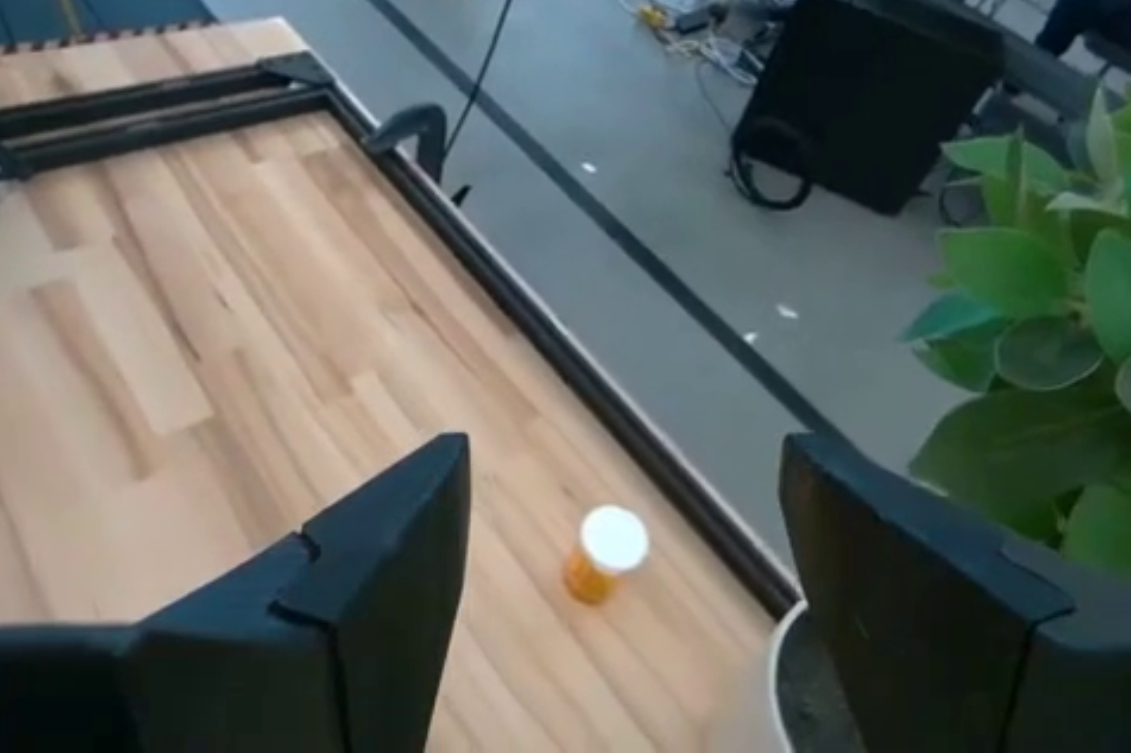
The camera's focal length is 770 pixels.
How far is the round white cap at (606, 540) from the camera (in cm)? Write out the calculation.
True size ~ 4.4 cm
Endpoints: (580, 540), (647, 540)
Size in the image = 647 - 580 = 67 px
Depth = focal length * true size / size in the image = 770 * 4.4 / 67 = 50.6 cm
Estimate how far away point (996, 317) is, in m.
0.190
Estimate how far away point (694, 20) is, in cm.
317.1
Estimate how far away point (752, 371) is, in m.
1.918
